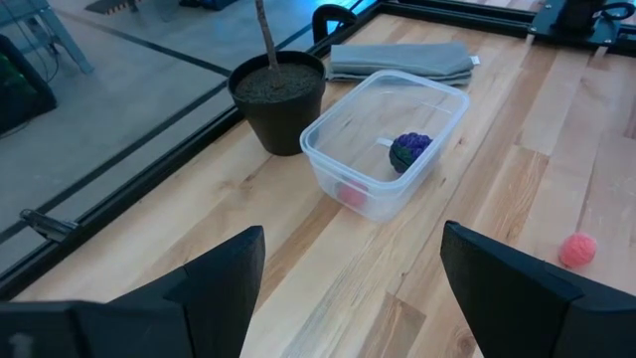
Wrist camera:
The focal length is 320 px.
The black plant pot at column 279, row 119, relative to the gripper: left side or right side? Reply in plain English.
Relative to the end effector, the black plant pot at column 279, row 119 falls on the left.
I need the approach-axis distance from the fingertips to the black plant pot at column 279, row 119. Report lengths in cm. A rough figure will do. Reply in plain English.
Projected onto the approach axis, the distance from the fingertips to the black plant pot at column 279, row 119 comes to 28 cm.
